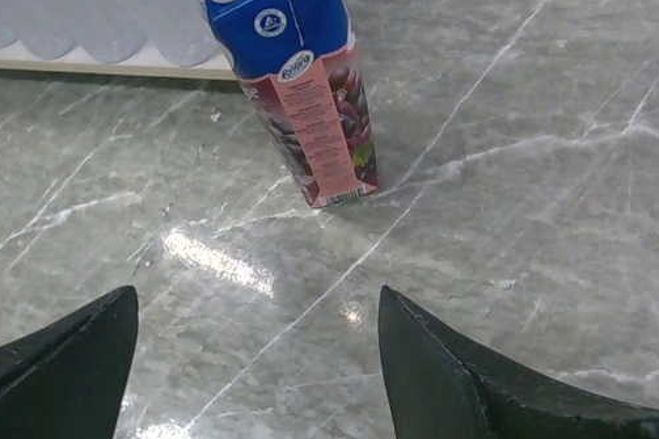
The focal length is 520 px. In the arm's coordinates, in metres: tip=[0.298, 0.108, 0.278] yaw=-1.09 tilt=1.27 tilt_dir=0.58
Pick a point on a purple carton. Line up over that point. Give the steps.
Purple carton: at (277, 12)
Spot straight below the gripper: (375, 386)
Error right in the image ≈ -0.008 m
Error up in the image ≈ 0.156 m
Image right, in the arm's axes = (cos(yaw), sin(yaw)) = (cos(-1.09), sin(-1.09)) = (0.462, -0.887)
Image up, in the arm's axes = (-sin(yaw), cos(yaw)) = (0.887, 0.462)
Move = error right × image right + error up × image up = -0.008 × (0.462, -0.887) + 0.156 × (0.887, 0.462) = (0.135, 0.079) m
Goal = tip + move = (0.298, 0.108) + (0.135, 0.079) = (0.433, 0.187) m
Length of the move = √(0.135² + 0.079²) = 0.156 m
Already lined up (within 0.02 m)? 0.156 ≥ 0.02, so no
